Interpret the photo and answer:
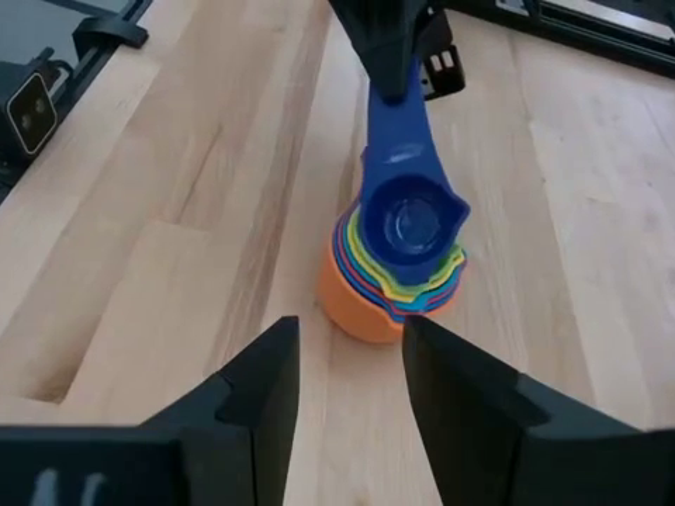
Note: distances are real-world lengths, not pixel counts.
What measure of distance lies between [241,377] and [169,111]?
35.6 centimetres

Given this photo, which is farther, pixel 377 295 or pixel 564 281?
pixel 564 281

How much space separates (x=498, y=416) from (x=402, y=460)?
0.731 ft

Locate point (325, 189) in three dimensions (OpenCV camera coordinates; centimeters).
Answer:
(-1.1, -5.2, 37.1)

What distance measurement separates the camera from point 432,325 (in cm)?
10.0

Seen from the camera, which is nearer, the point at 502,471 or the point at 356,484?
the point at 502,471

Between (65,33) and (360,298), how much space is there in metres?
2.023

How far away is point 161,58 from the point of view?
0.411 m

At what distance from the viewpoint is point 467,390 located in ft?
0.238

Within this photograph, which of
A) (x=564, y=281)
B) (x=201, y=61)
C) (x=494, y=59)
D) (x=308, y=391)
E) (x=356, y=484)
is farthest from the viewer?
(x=494, y=59)

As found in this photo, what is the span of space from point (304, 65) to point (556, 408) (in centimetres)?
45.7

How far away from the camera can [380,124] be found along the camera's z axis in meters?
0.263

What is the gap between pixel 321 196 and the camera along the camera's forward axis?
0.366 meters

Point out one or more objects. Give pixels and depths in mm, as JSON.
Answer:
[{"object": "dark blue cup", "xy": [412, 218], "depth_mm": 266}]

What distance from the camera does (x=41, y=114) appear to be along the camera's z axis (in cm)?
30.3

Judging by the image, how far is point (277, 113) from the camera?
1.343 ft

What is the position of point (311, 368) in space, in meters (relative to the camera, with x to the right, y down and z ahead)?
(-0.017, 0.072, 0.280)

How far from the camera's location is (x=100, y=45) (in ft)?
1.315
